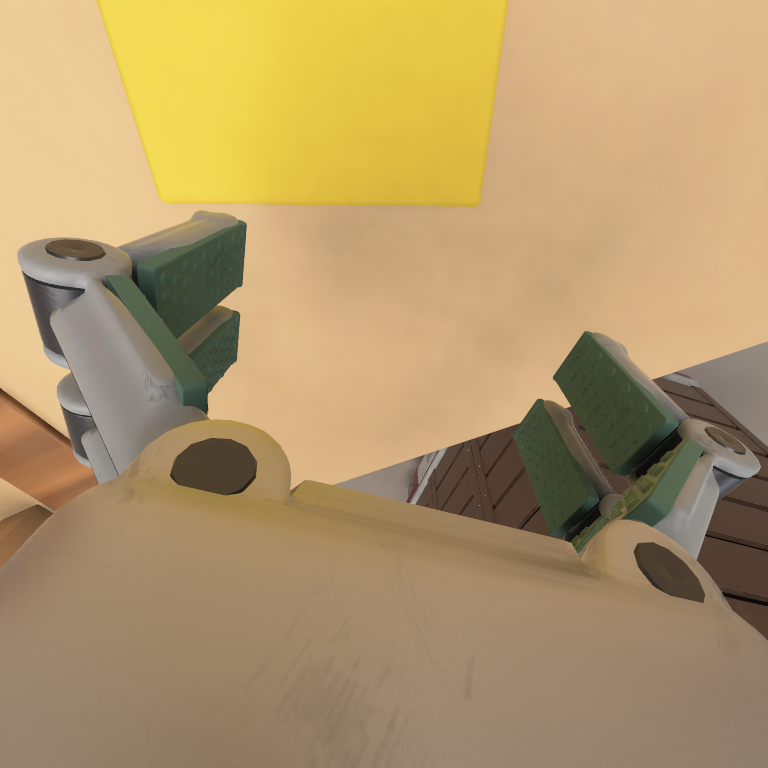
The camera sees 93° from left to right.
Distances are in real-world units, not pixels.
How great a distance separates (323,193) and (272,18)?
54 millimetres

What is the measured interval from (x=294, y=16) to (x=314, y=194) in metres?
0.053

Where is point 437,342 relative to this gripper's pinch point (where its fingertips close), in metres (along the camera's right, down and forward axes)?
(0.022, -0.008, 0.061)

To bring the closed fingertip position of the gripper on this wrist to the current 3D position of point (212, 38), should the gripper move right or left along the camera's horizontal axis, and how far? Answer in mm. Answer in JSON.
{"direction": "left", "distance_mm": 65}

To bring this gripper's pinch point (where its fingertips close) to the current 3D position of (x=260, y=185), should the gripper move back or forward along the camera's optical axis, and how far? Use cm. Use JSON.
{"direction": "forward", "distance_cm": 2.2}

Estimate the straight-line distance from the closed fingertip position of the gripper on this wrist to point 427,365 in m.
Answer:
0.072

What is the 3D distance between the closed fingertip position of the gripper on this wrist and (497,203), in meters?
0.077

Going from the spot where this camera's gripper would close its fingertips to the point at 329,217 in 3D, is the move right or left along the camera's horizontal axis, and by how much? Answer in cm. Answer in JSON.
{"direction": "left", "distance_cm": 3.0}

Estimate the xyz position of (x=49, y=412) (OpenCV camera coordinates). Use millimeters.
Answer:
(-215, 18, 233)

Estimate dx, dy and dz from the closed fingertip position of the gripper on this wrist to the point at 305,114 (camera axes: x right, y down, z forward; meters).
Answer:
(-0.036, -0.087, 0.008)

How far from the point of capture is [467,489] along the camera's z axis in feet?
2.698

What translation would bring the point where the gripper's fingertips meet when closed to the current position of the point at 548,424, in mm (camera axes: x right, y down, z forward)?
(52, 28, -1)

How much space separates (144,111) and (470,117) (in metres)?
0.123

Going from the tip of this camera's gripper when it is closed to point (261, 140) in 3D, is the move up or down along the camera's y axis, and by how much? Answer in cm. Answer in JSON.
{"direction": "up", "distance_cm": 8.1}

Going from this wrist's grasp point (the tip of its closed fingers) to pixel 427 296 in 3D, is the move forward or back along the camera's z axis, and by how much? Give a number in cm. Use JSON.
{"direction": "forward", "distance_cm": 4.7}

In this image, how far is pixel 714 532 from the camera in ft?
1.504

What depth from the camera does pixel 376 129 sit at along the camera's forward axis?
13.8 centimetres

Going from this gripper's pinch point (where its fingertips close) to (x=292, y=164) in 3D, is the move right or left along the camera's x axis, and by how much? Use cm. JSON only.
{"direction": "left", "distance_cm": 4.3}

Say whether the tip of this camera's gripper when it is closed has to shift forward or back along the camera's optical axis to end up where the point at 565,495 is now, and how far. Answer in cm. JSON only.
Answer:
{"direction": "back", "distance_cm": 1.8}

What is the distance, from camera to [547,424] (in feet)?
0.418
